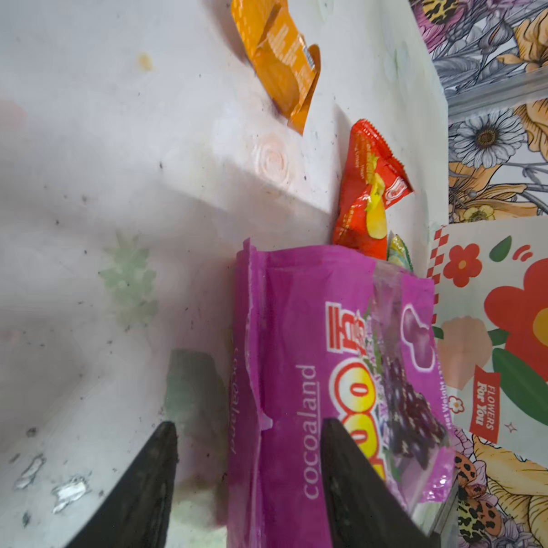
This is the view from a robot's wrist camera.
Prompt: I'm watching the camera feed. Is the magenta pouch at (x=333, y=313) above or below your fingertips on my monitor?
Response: above

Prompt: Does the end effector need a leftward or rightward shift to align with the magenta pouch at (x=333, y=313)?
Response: right

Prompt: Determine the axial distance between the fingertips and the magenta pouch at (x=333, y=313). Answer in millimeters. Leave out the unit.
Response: 38

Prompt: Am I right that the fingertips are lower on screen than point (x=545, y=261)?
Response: yes

